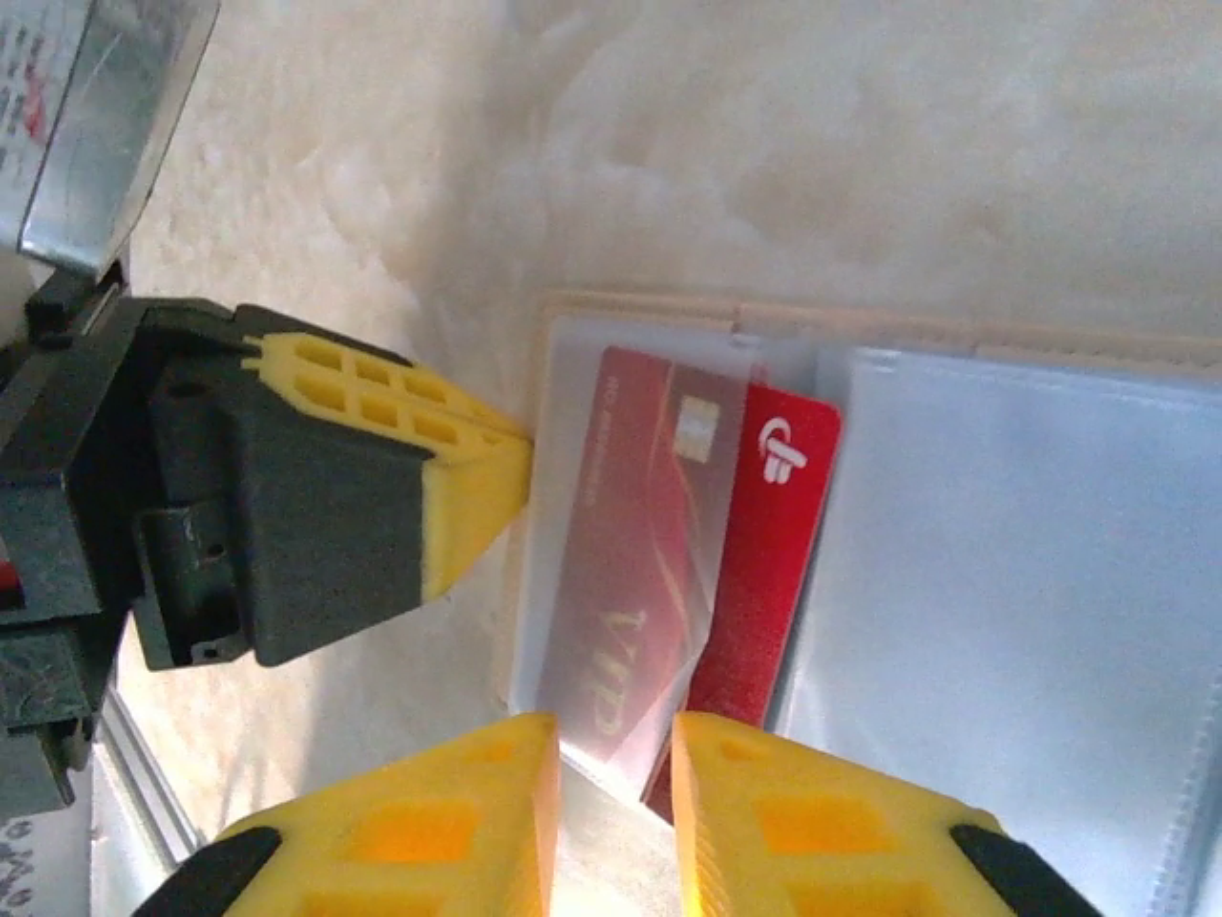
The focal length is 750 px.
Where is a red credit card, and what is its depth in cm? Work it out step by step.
Pixel: (791, 430)
Opposite edges: (724, 548), (807, 565)
Span in pixels = sqrt((807 - 724)**2 + (565 - 548)**2) = 85 px
True span ~ 1.5 cm
Distance = focal length * true span / span in pixels = 750 * 1.5 / 85 = 13.2 cm
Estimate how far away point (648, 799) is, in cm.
15.3
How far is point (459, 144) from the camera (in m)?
0.199
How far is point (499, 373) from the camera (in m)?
0.192
